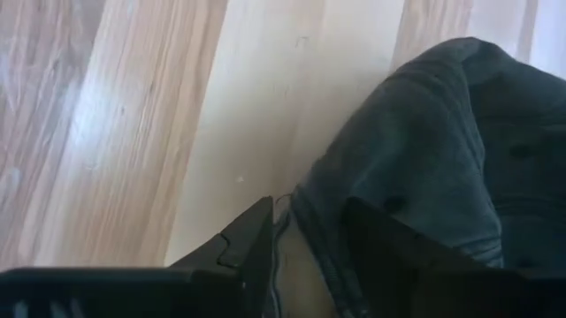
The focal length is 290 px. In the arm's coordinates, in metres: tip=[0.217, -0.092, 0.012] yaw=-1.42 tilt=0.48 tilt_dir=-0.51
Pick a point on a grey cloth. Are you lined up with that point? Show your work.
Grey cloth: pixel (447, 151)
Spot straight below the gripper: (311, 211)
Error right in the image ≈ 0.049 m
Error up in the image ≈ 0.023 m
Image right, in the arm's axes = (cos(yaw), sin(yaw)) = (cos(-1.42), sin(-1.42)) = (0.150, -0.989)
Image up, in the arm's axes = (-sin(yaw), cos(yaw)) = (0.989, 0.150)
Move = error right · image right + error up · image up = 0.049 · (0.150, -0.989) + 0.023 · (0.989, 0.150) = (0.030, -0.045) m
Goal = tip + move = (0.217, -0.092) + (0.030, -0.045) = (0.247, -0.137) m
Distance to move = √(0.030² + (-0.045)²) = 0.054 m
Lined up (within 0.02 m)? 0.054 ≥ 0.02, so no
